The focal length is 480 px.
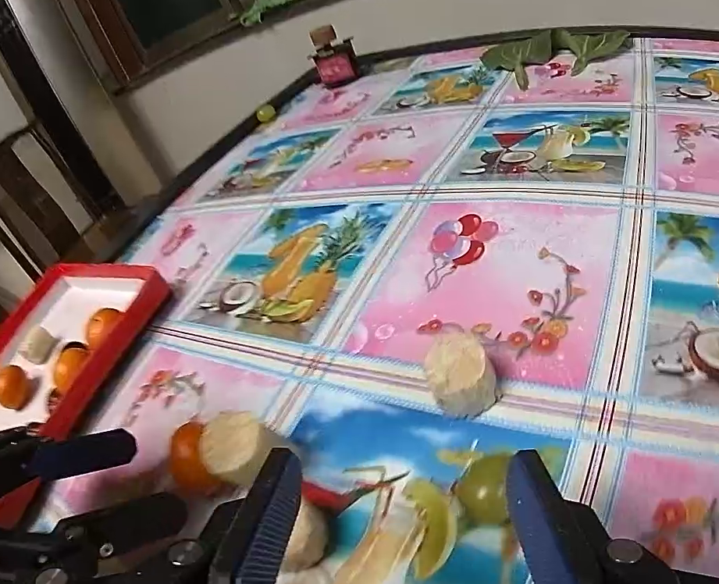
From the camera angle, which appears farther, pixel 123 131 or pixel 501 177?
pixel 123 131

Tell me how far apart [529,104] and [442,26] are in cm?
103.3

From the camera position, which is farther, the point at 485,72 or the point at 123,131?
the point at 123,131

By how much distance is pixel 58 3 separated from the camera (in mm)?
1495

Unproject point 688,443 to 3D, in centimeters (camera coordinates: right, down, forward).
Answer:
(12.3, 5.5, 14.2)

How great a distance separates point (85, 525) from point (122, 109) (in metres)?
2.255

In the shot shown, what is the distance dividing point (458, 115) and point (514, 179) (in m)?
0.147

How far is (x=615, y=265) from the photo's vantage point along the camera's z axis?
0.721 ft

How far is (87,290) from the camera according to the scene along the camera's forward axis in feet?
1.404

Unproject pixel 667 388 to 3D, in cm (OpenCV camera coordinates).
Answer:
(12.4, 3.7, 16.2)

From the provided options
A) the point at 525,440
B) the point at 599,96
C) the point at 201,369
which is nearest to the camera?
the point at 525,440

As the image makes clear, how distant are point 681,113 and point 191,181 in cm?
54.0

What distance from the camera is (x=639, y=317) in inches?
7.56

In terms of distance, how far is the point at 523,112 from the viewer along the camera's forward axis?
386 mm

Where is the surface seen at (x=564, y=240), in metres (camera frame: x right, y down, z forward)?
(0.112, -0.030, 0.246)

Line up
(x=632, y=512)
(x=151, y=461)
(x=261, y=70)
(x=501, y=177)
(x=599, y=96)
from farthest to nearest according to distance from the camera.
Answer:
(x=261, y=70) → (x=599, y=96) → (x=501, y=177) → (x=151, y=461) → (x=632, y=512)

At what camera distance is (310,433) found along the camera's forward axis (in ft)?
0.707

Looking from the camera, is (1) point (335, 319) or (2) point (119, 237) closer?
(1) point (335, 319)

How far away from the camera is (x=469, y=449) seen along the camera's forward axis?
0.180 metres

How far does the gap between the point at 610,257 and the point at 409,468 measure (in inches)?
5.88

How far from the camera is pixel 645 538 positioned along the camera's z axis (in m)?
0.125

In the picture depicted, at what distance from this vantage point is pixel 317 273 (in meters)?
0.308

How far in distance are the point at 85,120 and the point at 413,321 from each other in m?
2.042
